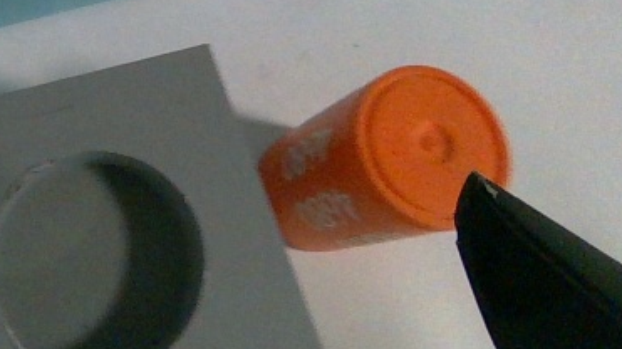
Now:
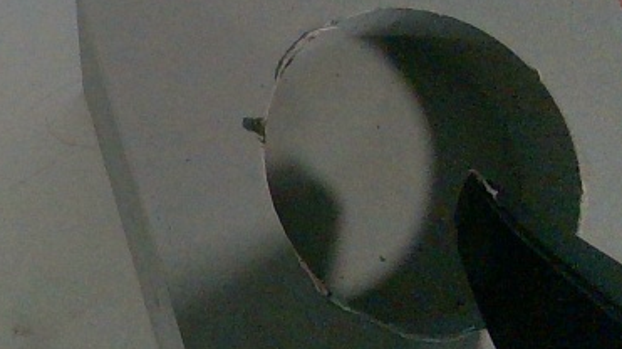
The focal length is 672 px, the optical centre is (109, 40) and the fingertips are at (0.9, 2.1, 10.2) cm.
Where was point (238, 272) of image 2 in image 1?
out of view
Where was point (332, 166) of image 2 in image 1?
[53, 259]
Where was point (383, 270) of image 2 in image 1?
[80, 334]
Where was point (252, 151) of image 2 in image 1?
out of view
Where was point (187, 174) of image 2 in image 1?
out of view
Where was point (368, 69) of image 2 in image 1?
[87, 187]
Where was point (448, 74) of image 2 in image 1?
[144, 190]
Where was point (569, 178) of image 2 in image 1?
[200, 269]
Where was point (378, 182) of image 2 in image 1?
[86, 268]
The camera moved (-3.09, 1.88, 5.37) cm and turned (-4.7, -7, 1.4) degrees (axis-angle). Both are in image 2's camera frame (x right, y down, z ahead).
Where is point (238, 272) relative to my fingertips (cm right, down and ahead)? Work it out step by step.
Same point in image 1: out of view, so can't triangulate
Estimated depth: about 9.8 cm
Right of the camera = (x - centre x) * depth / focal length = (238 - 109) * 9.8 / 672 = 1.9 cm
Down from the camera = (y - centre y) * depth / focal length = (272 - 40) * 9.8 / 672 = 3.4 cm
Offset = (right, down, depth) - fingertips = (1.9, 3.4, 9.8) - (0.9, 2.1, 10.2) = (1.0, 1.3, -0.4) cm
Would the fingertips close on that exact spot? yes
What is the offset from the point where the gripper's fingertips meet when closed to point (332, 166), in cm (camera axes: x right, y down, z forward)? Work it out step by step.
Same point in image 1: (53, 259)
Lens distortion: small
With the camera's turn undone = (53, 259) rotated by (4.7, 7, -1.4) degrees = (140, 199)
Disparity in x = 140 - 332 = -192 px
Pixels from centre = 140 - 109 = 31 px
Depth = (focal length * move right - pixels from centre * move ahead) / disparity = (672 * (-3.09) - 31 * 5.37) / (-192) = (-2076.48 - 166.47) / (-192) = -2242.95 / (-192) = 11.7 cm
Right of the camera = (x - centre x) * depth / focal length = (332 - 109) * 11.7 / 672 = 3.9 cm
Down from the camera = (y - centre y) * depth / focal length = (166 - 40) * 11.7 / 672 = 2.2 cm
Offset = (right, down, depth) - fingertips = (3.9, 2.2, 11.7) - (0.9, 2.1, 10.2) = (3.0, 0.1, 1.5) cm
Would the fingertips close on that exact spot? maybe
